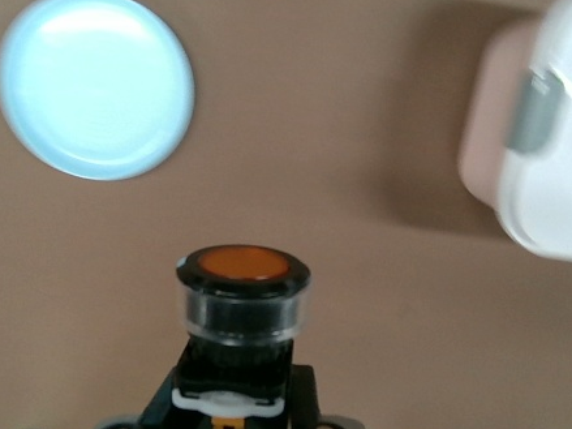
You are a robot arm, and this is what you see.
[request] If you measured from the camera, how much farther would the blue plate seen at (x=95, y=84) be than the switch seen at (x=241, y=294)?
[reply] My estimate is 399 mm.
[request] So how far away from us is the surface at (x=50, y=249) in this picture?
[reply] Approximately 555 mm.
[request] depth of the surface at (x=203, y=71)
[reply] The surface at (x=203, y=71) sits about 529 mm away.
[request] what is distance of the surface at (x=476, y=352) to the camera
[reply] It's roughly 660 mm from the lens.
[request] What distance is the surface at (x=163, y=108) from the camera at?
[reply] Around 527 mm.
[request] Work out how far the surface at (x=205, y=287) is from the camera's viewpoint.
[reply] About 118 mm.
